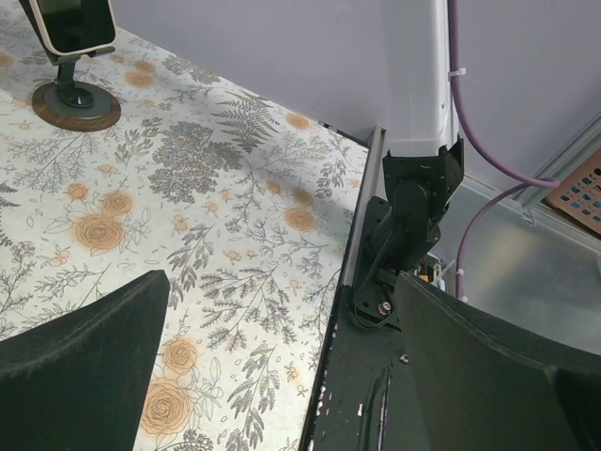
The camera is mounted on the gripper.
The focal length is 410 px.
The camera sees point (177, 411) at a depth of 12 in.
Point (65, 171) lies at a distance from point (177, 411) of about 10 in.
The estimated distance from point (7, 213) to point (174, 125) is 9 in.
